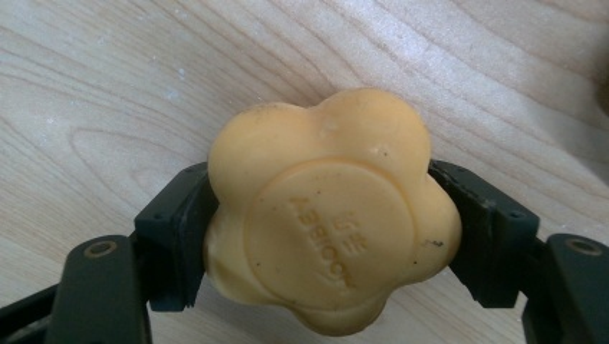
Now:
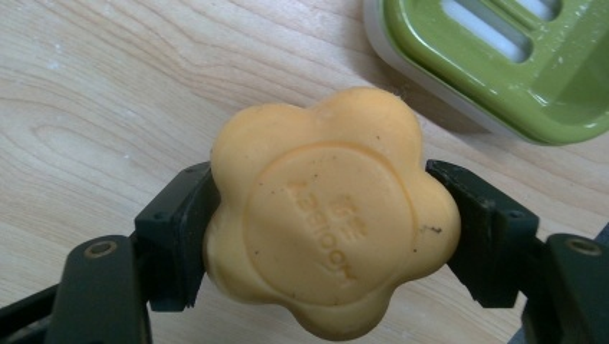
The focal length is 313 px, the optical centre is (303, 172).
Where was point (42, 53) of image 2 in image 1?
[159, 78]
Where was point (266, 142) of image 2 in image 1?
moved
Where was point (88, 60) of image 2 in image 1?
[217, 93]
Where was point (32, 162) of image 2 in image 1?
[125, 210]
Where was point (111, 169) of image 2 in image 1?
hidden
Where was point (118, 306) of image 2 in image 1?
on the gripper
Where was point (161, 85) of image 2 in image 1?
hidden
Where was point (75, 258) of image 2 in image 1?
on the gripper
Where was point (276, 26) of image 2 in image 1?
[475, 74]
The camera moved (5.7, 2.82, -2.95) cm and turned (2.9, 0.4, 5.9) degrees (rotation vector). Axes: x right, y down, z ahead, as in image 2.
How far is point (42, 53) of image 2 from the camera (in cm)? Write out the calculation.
Match in image 1: (159, 78)
Lens distortion: small
With the camera's turn undone = (159, 78) rotated by (-2.9, -0.4, -5.9) degrees = (150, 110)
Shift in x = 150 - 42 = 108 px
Pixels from centre = 150 - 303 = -153 px
Depth = (focal length × move right - pixels from centre × move ahead) / shift = (313 × 5.7 - (-153) × (-2.95)) / 108 = (1784.1 - 451.35) / 108 = 1332.75 / 108 = 12.3 cm
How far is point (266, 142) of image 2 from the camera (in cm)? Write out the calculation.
Match in image 1: it moved, so can't triangulate
Depth by eye ≈ 6.4 cm
